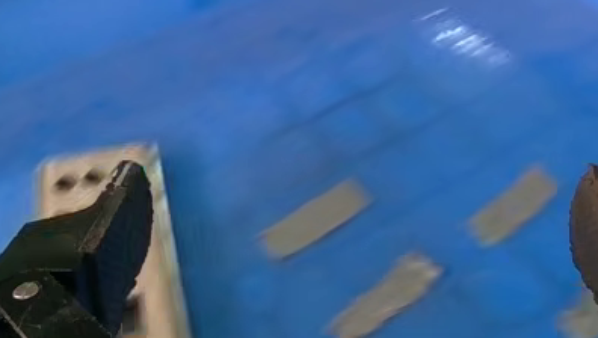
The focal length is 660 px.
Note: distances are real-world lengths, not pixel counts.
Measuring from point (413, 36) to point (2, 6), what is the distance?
21.2 centimetres

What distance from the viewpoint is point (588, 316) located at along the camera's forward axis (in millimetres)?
241

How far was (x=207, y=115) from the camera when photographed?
32.5 cm

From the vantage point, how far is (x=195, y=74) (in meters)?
0.347

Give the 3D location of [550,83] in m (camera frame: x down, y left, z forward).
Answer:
(-0.044, -0.130, 0.332)

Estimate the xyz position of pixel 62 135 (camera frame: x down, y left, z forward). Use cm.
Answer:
(-1.6, 11.3, 31.9)

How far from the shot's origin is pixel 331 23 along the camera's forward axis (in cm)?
37.4

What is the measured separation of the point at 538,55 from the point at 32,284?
306mm

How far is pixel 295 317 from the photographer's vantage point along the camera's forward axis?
9.75 inches

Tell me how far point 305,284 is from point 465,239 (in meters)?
0.069

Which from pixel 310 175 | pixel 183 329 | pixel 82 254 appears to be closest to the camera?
pixel 82 254

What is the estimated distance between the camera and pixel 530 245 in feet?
0.868

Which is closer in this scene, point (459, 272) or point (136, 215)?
point (136, 215)

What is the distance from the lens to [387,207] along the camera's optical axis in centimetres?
28.2

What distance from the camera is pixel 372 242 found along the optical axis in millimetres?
270

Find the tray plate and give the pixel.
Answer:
(157, 278)

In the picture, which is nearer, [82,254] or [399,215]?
[82,254]

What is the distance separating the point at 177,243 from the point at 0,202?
83mm
